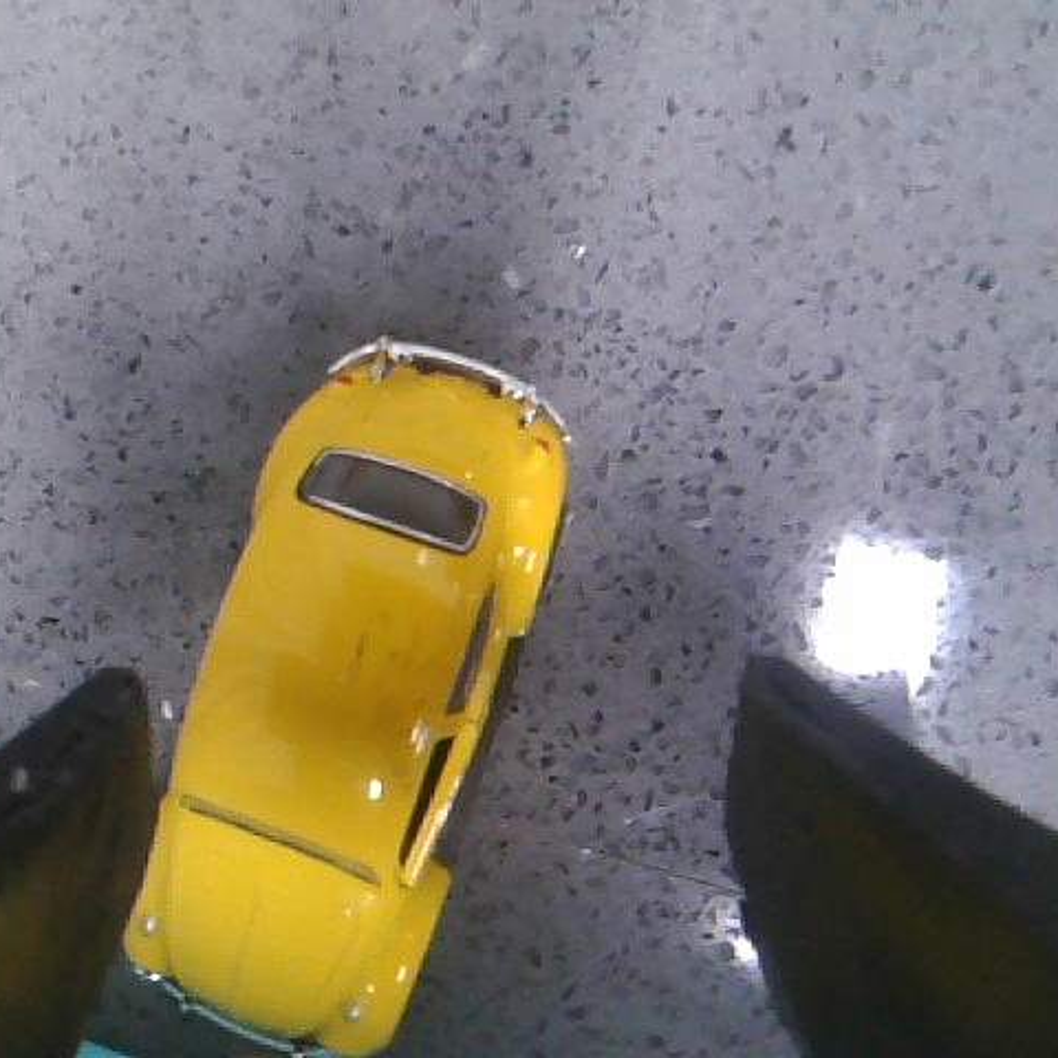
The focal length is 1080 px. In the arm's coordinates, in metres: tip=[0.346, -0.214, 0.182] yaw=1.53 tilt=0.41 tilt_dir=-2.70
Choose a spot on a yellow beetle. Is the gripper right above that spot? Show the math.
Yellow beetle: at (378, 607)
Spot straight below the gripper: (465, 735)
Error right in the picture ≈ -0.011 m
Error up in the picture ≈ 0.017 m
Picture right, in the arm's axes = (cos(yaw), sin(yaw)) = (cos(1.53), sin(1.53)) = (0.041, 0.999)
Picture up, in the arm's axes = (-sin(yaw), cos(yaw)) = (-0.999, 0.041)
Move = error right × picture right + error up × picture up = -0.011 × (0.041, 0.999) + 0.017 × (-0.999, 0.041) = (-0.017, -0.010) m
Target = tip + move = (0.346, -0.214) + (-0.017, -0.010) = (0.329, -0.224) m
Length of the move = √((-0.017)² + (-0.010)²) = 0.01972 m
Lined up (within 0.02 m)? 0.01972 < 0.02, so yes
